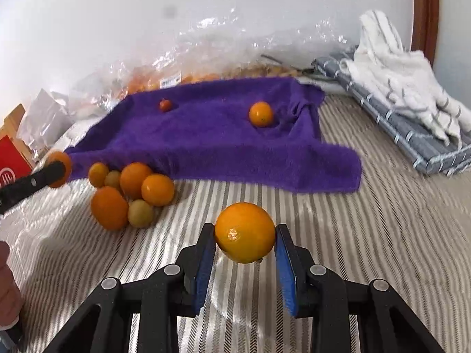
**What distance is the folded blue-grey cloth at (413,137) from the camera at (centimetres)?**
18.9 centimetres

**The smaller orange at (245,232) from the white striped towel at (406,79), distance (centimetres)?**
29.8 centimetres

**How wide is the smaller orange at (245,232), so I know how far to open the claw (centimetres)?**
3.1 centimetres

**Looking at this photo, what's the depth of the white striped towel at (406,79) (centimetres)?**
20.9 centimetres

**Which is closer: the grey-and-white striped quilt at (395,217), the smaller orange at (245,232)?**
the smaller orange

